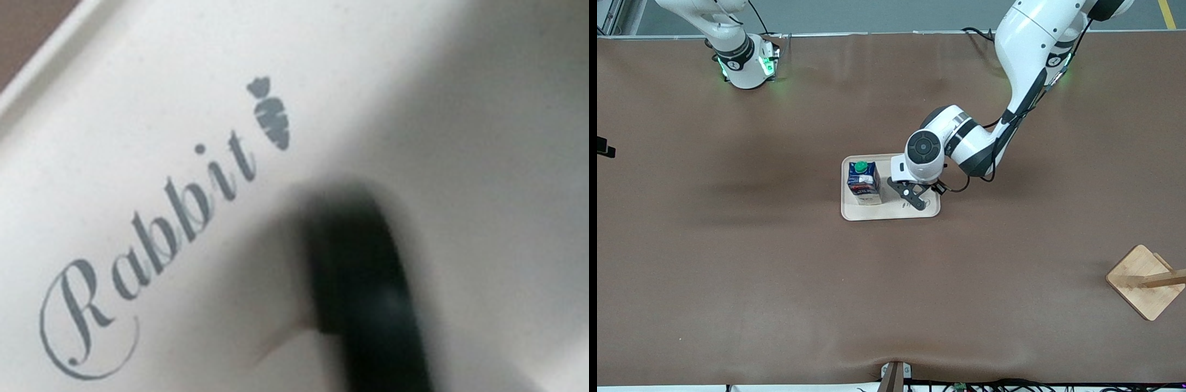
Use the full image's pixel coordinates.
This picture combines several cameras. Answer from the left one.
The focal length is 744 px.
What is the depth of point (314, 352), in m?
0.173
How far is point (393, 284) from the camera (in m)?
0.121
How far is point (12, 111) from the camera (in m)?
0.168
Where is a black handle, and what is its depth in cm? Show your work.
Pixel: (366, 308)
Endpoints: (320, 325), (412, 297)
Span in pixels = sqrt((412 - 320)^2 + (325 - 297)^2) = 96 px
True span ≈ 1.6 cm
Distance = focal length * true span / span in pixels = 744 * 1.6 / 96 = 12.4 cm
